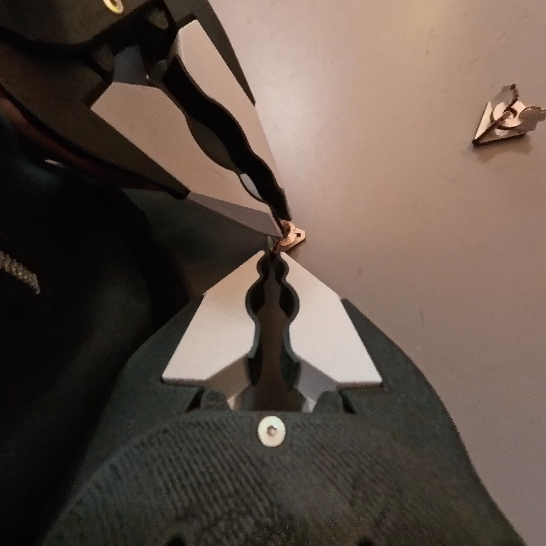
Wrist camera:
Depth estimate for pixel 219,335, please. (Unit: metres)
0.077 m
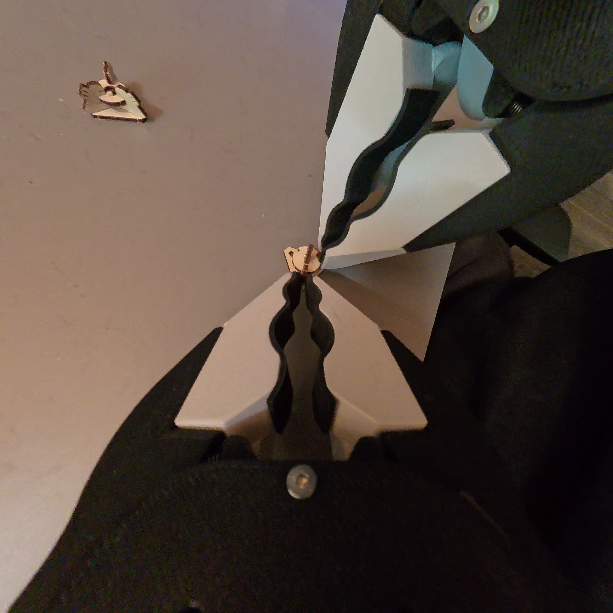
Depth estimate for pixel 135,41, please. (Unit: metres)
0.179 m
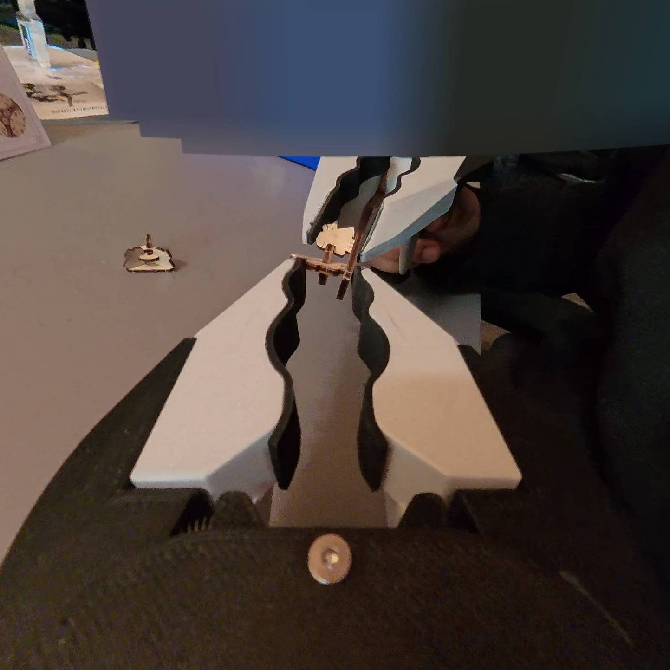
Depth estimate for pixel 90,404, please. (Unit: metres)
0.187 m
